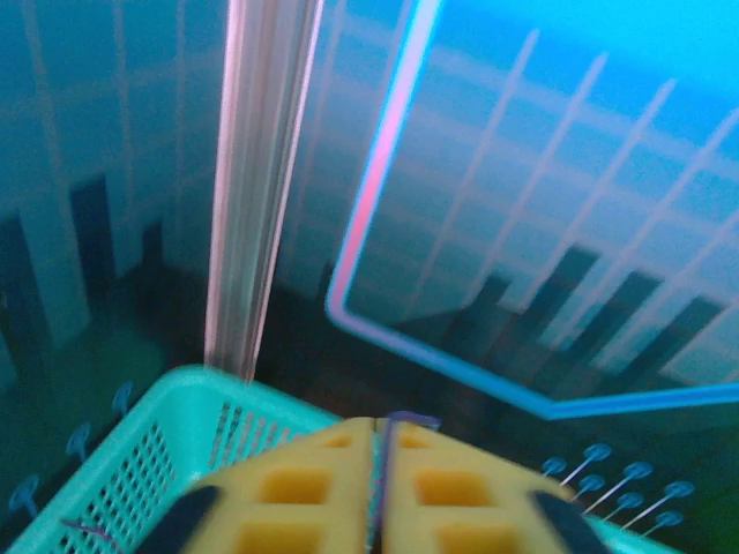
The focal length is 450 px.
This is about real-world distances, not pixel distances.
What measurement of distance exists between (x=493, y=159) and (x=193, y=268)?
222mm

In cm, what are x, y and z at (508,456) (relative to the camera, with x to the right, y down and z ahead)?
(13.3, 17.2, 42.6)

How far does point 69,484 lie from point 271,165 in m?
0.243

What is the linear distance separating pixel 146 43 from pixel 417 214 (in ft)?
0.620

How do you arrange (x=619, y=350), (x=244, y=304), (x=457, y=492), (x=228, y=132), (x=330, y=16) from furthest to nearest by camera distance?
(x=244, y=304) > (x=619, y=350) > (x=228, y=132) > (x=330, y=16) > (x=457, y=492)

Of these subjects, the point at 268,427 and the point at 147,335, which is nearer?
the point at 147,335

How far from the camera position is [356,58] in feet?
0.886

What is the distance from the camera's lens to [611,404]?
356mm

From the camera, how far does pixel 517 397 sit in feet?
1.258

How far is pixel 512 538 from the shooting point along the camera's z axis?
5.5 centimetres

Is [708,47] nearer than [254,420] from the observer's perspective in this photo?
Yes

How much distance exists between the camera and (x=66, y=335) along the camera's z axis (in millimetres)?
231

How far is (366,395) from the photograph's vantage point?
1.455 feet

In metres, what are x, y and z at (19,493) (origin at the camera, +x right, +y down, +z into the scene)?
(-0.197, 0.122, 0.250)

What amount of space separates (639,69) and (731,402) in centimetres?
25.0

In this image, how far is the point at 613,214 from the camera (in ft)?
0.907

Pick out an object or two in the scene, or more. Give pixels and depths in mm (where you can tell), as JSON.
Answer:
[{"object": "thin dark wire", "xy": [410, 418]}, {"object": "enclosure wall", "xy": [554, 173], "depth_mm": 274}, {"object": "teal basket", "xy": [139, 462], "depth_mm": 332}]

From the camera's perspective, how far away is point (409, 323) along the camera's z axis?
37.7 cm
